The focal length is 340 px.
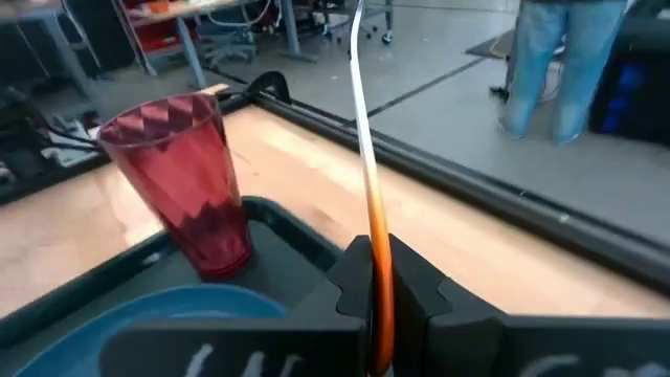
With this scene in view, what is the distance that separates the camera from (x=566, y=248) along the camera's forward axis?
0.309 metres

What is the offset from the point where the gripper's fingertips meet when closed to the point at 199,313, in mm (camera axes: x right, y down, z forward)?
(-124, 84, 168)

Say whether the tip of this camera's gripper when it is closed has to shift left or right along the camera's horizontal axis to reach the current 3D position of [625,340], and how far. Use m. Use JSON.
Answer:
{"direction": "right", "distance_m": 0.019}

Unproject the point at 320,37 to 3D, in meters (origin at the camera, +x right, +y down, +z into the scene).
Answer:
(-0.200, -1.966, 4.321)

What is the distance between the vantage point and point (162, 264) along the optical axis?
349mm

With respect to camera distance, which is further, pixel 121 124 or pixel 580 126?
pixel 580 126

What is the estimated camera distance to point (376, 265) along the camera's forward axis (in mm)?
87

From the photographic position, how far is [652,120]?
1.752 metres

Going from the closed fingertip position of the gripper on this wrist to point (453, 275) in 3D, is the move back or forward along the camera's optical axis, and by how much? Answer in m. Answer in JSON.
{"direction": "forward", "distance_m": 0.192}

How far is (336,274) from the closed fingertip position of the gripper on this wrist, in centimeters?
3.6

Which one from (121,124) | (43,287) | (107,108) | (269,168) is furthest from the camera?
(107,108)

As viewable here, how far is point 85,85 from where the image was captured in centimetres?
263.6

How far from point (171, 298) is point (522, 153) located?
2021mm

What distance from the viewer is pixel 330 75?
3193mm

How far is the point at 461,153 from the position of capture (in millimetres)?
1960

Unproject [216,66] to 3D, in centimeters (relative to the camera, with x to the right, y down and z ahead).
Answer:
(-137.2, -140.8, 382.4)

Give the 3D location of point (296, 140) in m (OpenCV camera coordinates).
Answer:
(-0.063, -0.078, 0.534)

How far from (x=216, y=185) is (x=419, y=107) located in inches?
94.43

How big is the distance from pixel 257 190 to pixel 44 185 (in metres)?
0.336

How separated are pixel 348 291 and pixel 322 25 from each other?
4.735m

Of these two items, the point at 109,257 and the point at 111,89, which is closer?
the point at 109,257

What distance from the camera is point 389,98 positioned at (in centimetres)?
263.5

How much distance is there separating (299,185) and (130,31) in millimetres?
3935

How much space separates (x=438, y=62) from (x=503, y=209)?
3.178 m

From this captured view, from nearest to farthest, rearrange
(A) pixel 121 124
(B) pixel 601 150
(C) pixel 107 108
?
(A) pixel 121 124, (B) pixel 601 150, (C) pixel 107 108

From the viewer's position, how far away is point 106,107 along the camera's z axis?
124.87 inches

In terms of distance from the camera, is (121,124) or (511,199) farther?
(511,199)
